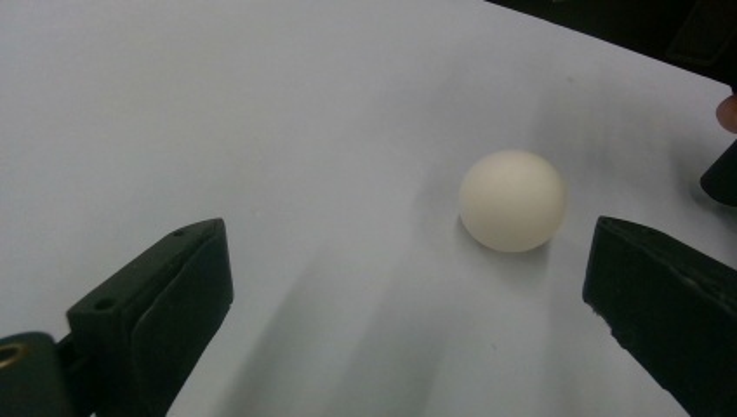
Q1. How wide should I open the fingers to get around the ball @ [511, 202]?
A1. 3.7 cm

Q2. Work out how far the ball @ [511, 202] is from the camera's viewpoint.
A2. 13.5 cm

